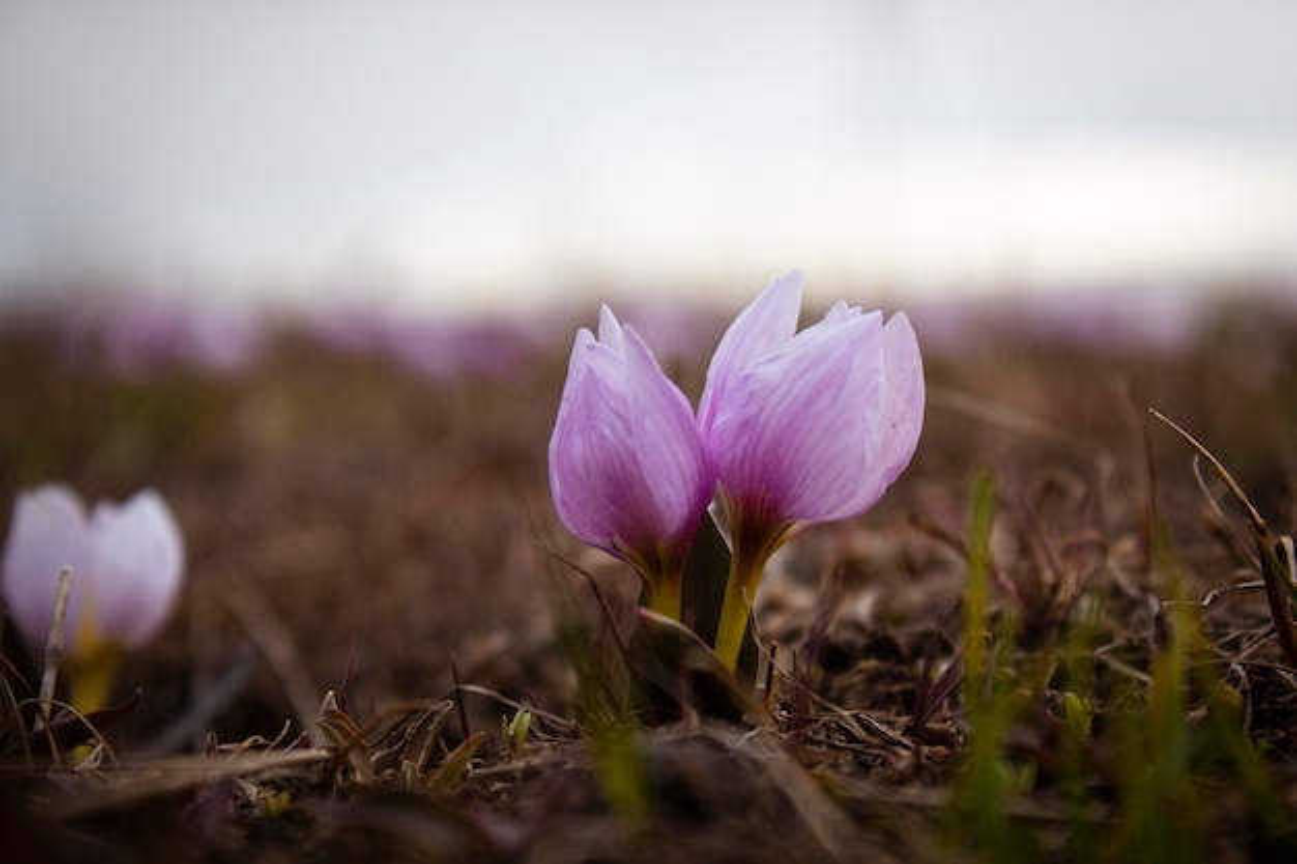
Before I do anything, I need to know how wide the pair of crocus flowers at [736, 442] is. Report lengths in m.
about 0.059 m

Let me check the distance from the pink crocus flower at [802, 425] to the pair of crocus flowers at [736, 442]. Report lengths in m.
about 0.011 m

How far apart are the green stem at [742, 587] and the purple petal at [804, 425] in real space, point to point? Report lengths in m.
about 0.030 m

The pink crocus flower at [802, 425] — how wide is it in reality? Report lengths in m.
about 0.032 m

